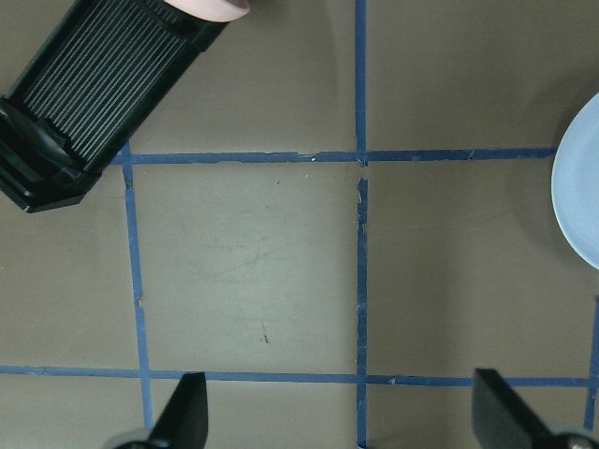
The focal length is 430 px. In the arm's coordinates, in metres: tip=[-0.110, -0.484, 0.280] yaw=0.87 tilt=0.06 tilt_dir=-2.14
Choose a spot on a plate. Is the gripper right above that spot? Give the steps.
Plate: pixel (575, 177)
Going straight down, the gripper lands at: (333, 247)
Offset right in the image ~ 0.232 m
Offset up in the image ~ 0.068 m
Image right, in the arm's axes = (cos(yaw), sin(yaw)) = (cos(0.87), sin(0.87)) = (0.645, 0.764)
Image up, in the arm's axes = (-sin(yaw), cos(yaw)) = (-0.764, 0.645)
Move = offset right * image right + offset up * image up = 0.232 * (0.645, 0.764) + 0.068 * (-0.764, 0.645) = (0.098, 0.221) m
New position = tip + move = (-0.110, -0.484) + (0.098, 0.221) = (-0.012, -0.263) m
Length of the move = sqrt(0.098**2 + 0.221**2) = 0.242 m
Lined up (within 0.02 m)? 0.242 >= 0.02, so no
